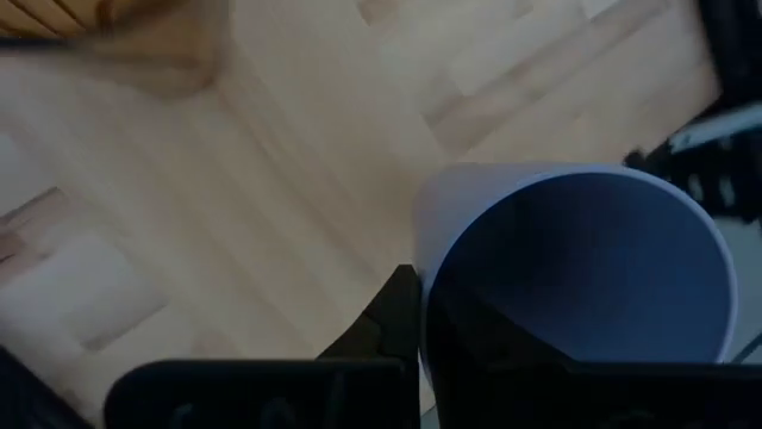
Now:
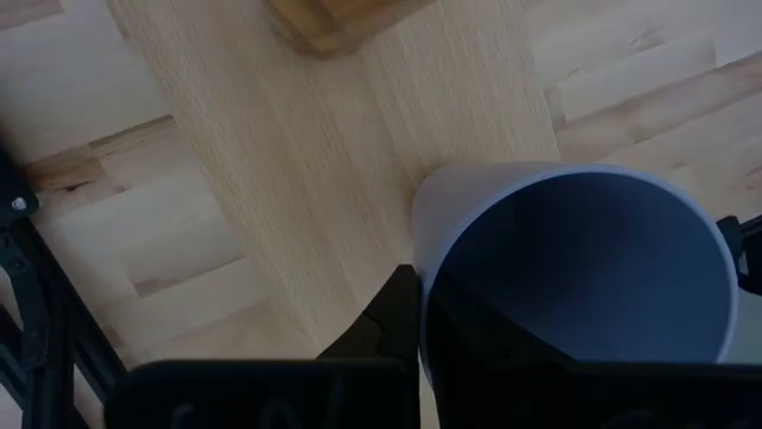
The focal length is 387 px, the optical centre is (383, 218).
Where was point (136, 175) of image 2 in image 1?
[57, 238]
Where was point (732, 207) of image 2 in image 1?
[634, 139]
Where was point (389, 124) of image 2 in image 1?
[264, 141]
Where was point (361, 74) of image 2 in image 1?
[225, 101]
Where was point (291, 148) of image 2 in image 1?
[175, 183]
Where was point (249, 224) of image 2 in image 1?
[154, 261]
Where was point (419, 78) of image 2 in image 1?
[281, 93]
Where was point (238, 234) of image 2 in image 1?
[146, 272]
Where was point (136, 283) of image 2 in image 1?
[84, 341]
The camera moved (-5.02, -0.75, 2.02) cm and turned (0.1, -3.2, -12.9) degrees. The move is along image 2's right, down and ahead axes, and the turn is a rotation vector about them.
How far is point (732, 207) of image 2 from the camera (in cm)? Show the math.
In image 1: (634, 139)
Lens distortion: small
Corrected for the turn = (634, 139) rotated by (-0.1, 3.2, 12.9) degrees = (678, 199)
Parallax in x = 678 - 732 = -54 px
Pixels from centre = 678 - 383 = 295 px
Depth = (focal length · move right - pixels from centre · move ahead) / parallax = (387 · (-5.02) - 295 · 2.02) / (-54) = (-1942.74 - 595.9) / (-54) = -2538.64 / (-54) = 47.0 cm
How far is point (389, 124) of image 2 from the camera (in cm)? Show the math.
In image 1: (264, 141)
Lens distortion: small
Corrected for the turn = (264, 141) rotated by (-0.1, 3.2, 12.9) degrees = (307, 121)
Parallax in x = 307 - 389 = -82 px
Pixels from centre = 307 - 383 = -76 px
Depth = (focal length · move right - pixels from centre · move ahead) / parallax = (387 · (-5.02) - (-76) · 2.02) / (-82) = (-1942.74 - (-153.52)) / (-82) = -1789.22 / (-82) = 21.8 cm
